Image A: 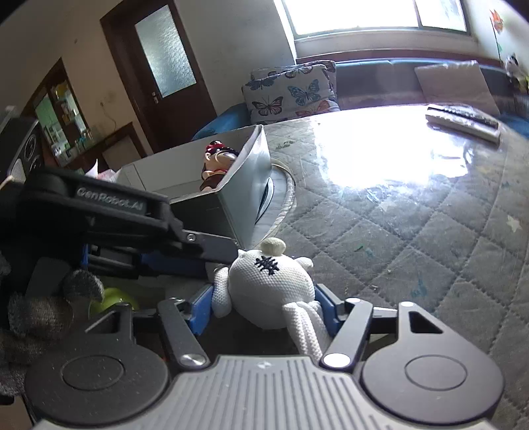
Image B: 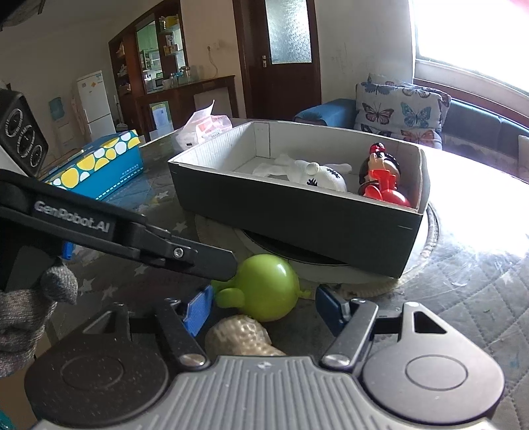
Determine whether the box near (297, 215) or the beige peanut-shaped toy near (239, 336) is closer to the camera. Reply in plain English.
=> That's the beige peanut-shaped toy.
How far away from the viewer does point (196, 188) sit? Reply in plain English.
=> It's roughly 272 mm from the lens.
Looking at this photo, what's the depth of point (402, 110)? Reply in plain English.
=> It's about 1239 mm away.
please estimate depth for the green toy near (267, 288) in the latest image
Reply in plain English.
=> 150 mm, roughly.
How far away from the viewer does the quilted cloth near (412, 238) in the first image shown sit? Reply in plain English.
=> The quilted cloth near (412, 238) in the first image shown sits about 180 mm away.
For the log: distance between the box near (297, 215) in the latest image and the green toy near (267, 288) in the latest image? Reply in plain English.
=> Just about 86 mm.
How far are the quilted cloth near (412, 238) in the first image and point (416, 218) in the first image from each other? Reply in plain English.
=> They're about 29 mm apart.
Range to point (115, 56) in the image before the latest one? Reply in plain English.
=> 1673 mm, roughly.
